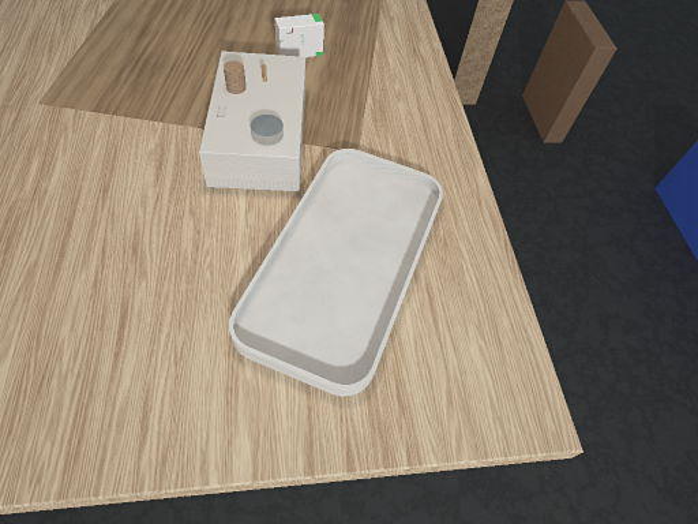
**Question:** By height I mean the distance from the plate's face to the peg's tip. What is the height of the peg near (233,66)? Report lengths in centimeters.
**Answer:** 3

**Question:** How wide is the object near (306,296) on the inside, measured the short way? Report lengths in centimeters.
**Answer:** 14

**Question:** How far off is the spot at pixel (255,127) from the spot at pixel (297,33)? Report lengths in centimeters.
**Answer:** 24

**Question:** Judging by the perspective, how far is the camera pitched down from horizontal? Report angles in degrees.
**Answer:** 56

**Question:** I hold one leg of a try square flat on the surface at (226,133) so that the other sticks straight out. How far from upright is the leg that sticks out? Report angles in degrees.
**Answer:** 0

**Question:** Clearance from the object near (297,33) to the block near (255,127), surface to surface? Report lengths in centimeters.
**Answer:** 7

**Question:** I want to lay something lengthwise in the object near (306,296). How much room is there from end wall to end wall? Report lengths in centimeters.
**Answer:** 29

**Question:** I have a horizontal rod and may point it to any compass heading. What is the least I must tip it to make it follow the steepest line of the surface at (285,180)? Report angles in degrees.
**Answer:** 90

